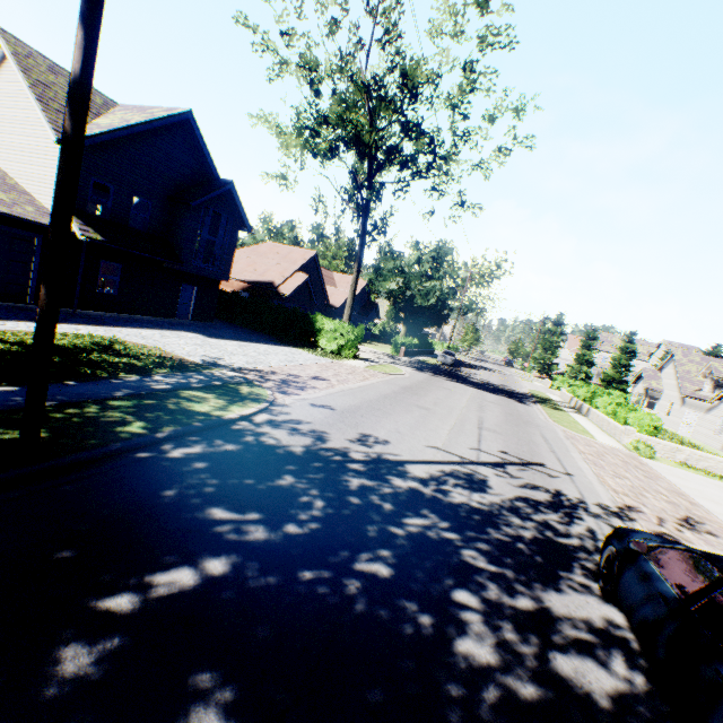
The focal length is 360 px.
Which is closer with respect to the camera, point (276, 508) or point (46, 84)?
point (276, 508)

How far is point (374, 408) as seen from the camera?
13.0 meters

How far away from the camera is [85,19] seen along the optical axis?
14.4 ft

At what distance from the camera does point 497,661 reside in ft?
12.4

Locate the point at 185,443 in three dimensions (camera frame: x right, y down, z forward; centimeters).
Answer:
(-332, 155, 682)

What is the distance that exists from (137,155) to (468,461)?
2056cm

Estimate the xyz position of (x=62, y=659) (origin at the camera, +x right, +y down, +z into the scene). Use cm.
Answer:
(-231, 230, 280)

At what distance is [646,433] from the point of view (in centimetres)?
1925

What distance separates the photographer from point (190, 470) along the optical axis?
19.4 feet

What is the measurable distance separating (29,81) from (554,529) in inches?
976

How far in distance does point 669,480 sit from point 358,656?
51.2 feet

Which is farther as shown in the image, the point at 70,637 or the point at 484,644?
the point at 484,644

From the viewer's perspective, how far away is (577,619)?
15.6ft

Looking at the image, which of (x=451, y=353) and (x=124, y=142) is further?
(x=451, y=353)

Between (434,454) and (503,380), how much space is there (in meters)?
34.3

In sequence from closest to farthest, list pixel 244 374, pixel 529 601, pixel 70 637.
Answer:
pixel 70 637 → pixel 529 601 → pixel 244 374

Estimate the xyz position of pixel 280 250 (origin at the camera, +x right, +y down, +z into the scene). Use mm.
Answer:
(-7834, -10793, 35062)

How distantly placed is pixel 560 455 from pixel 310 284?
2524 cm

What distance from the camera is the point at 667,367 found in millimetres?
39281

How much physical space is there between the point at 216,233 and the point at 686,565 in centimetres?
2734

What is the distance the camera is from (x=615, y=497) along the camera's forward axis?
9.95 metres

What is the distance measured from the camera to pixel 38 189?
15.9 meters

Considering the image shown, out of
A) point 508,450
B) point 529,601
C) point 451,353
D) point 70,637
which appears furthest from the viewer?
point 451,353
